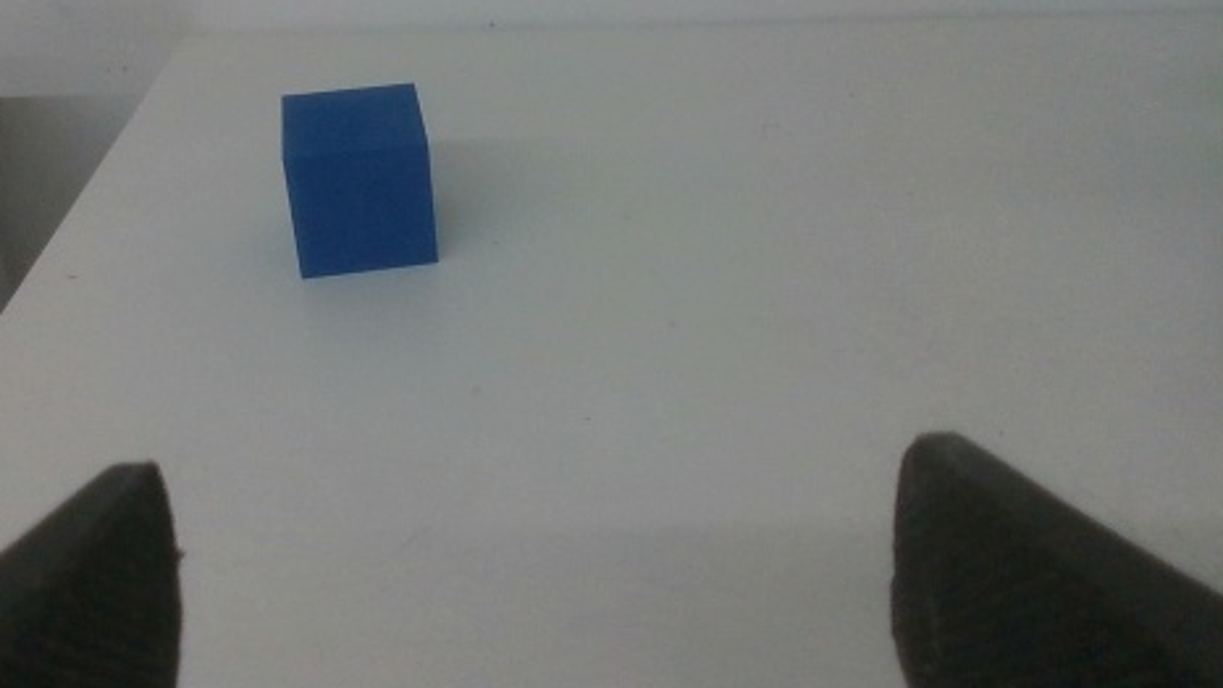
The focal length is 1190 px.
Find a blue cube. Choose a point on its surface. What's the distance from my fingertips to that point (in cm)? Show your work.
Where the fingertips would meet: at (545, 544), depth: about 11.9 cm
Blue cube: at (358, 150), depth: about 42.0 cm
Ahead = object depth - fingertip depth = 42.0 - 11.9 = 30.1 cm
Right of the fingertips: about -5.6 cm
Down from the fingertips: about -6.1 cm
Total distance = sqrt(ahead^2 + right^2 + down^2) = sqrt(30.1^2 + (-5.6)^2 + (-6.1)^2) = 31.2 cm
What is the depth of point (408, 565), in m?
0.325
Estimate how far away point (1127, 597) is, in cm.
8.4
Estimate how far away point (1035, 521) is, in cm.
9.5
